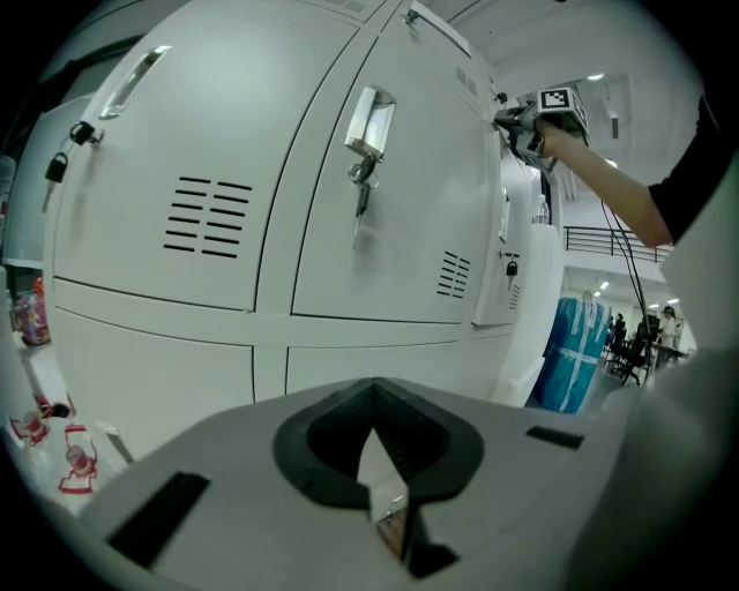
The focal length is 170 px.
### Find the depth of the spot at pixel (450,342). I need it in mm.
267

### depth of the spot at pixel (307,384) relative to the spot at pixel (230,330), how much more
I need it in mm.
41

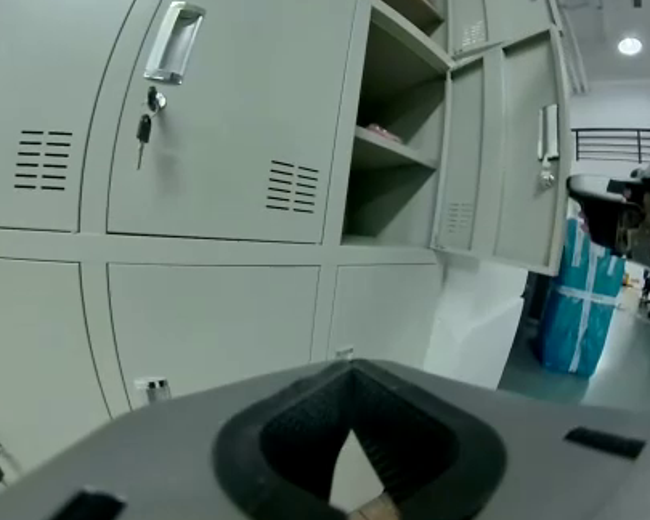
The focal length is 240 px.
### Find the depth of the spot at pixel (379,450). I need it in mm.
86

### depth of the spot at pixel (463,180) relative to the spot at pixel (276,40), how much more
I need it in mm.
209

